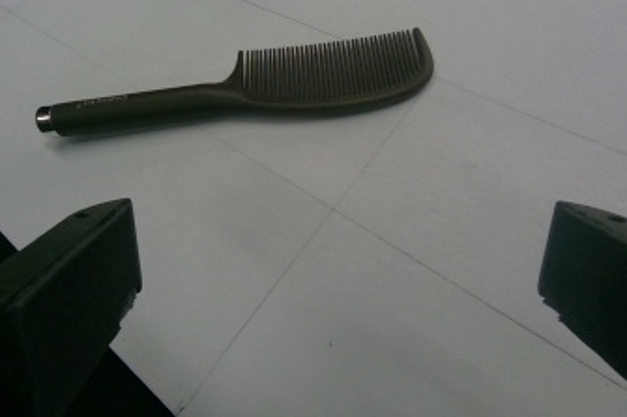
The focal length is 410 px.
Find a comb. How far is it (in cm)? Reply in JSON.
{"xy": [277, 81], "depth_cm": 22.5}
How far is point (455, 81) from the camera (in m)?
0.21
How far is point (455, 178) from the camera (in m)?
0.19
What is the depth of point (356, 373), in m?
0.16
